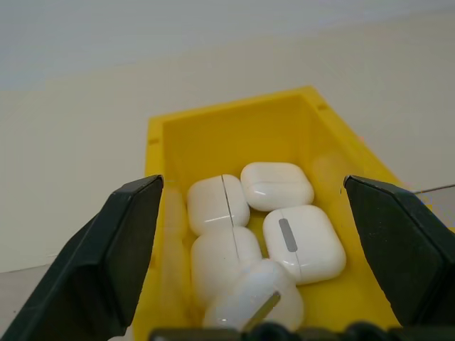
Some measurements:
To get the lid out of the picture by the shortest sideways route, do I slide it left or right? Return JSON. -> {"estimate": "left"}
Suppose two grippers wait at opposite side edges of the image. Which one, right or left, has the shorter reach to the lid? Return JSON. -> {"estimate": "left"}
